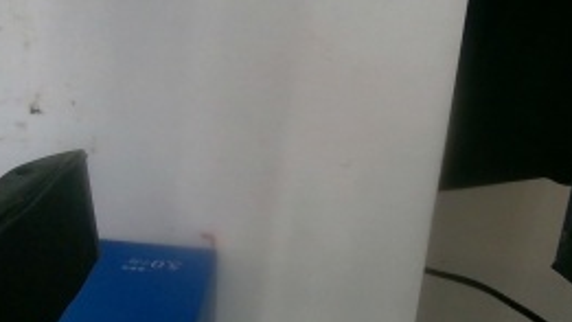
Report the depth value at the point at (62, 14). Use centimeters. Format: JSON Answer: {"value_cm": 27.6}
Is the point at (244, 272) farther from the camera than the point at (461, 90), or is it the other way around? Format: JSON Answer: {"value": "point at (461, 90)"}
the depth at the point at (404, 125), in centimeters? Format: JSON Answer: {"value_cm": 29.6}
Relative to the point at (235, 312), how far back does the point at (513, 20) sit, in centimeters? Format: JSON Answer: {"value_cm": 7.8}
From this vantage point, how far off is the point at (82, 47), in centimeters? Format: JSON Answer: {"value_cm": 28.1}
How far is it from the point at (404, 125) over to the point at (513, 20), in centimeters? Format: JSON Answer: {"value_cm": 19.3}
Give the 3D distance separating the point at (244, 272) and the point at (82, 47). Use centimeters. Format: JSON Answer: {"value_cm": 17.6}
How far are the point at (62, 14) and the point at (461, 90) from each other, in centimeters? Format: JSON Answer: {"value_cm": 31.9}
